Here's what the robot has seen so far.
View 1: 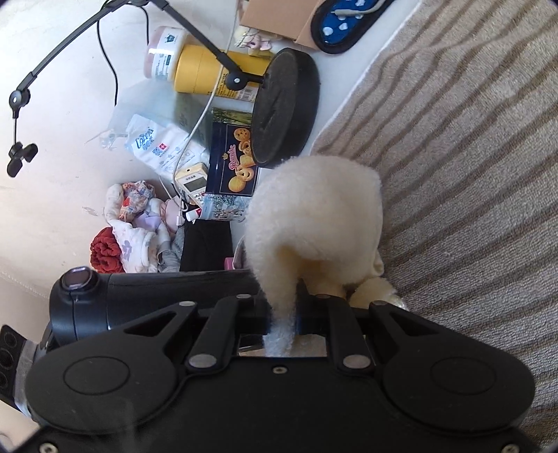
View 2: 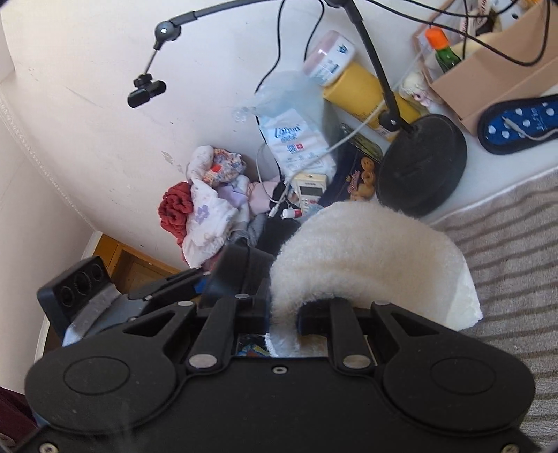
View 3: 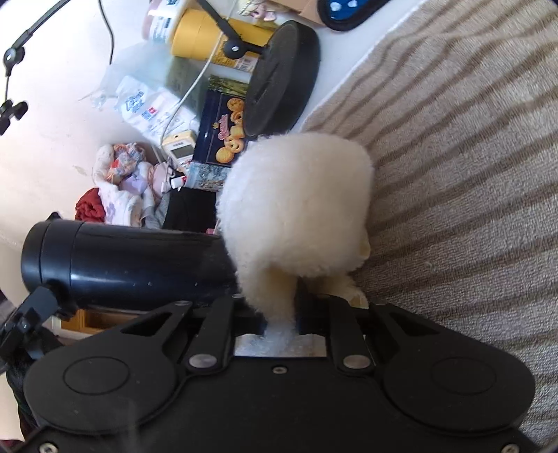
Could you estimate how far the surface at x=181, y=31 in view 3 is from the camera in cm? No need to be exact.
26

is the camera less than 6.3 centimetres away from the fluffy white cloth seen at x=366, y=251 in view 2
No

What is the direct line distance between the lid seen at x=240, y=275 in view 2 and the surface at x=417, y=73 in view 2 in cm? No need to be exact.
33

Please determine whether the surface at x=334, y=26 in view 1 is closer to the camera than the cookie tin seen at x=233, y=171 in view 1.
Yes

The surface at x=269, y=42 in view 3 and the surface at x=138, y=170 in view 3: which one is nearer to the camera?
surface at x=269, y=42 in view 3

